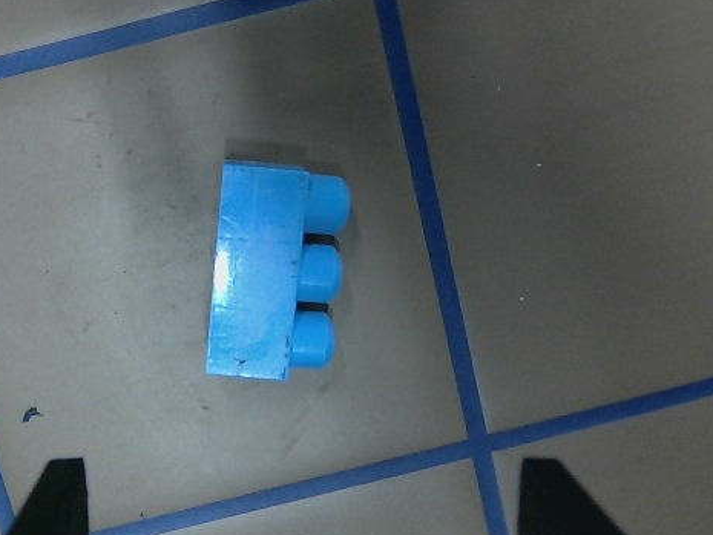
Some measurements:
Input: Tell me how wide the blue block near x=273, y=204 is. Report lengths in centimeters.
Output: 5.6 cm
